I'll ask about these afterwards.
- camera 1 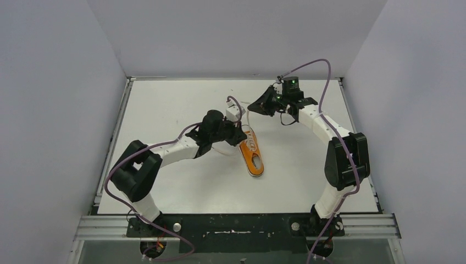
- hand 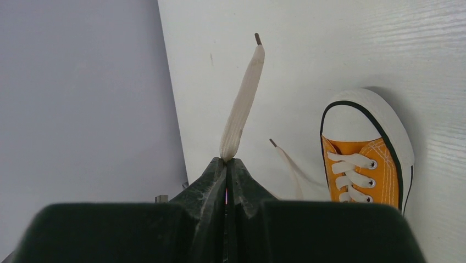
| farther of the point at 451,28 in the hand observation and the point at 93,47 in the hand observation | point at 93,47 in the hand observation |
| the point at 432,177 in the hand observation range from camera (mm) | 209 |
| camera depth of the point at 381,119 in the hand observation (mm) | 196 |
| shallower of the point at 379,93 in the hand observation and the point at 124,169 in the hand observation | point at 379,93 in the hand observation |
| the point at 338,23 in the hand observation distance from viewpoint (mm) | 241 |
